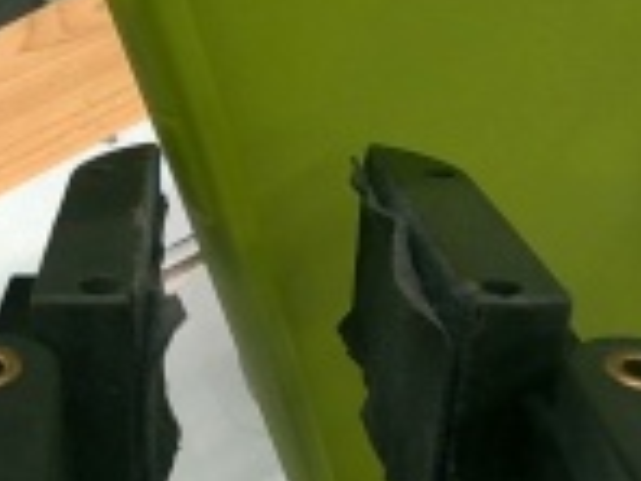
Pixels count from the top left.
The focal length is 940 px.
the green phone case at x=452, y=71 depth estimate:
0.104 m
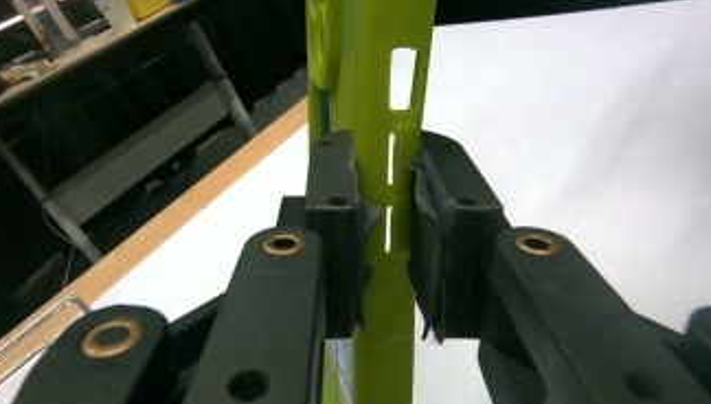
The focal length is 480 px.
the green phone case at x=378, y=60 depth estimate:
0.090 m
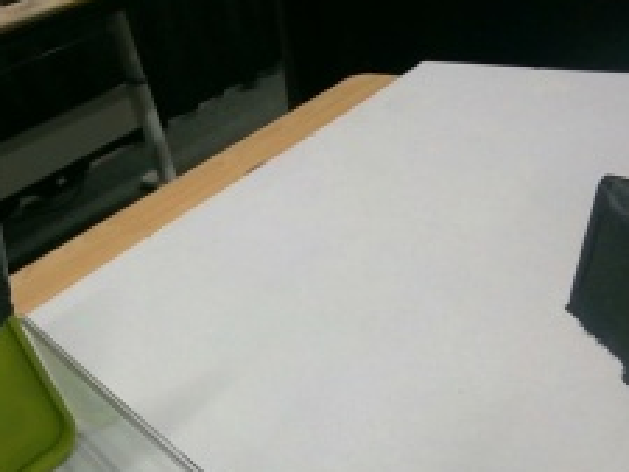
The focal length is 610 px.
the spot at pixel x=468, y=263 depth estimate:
0.379 m
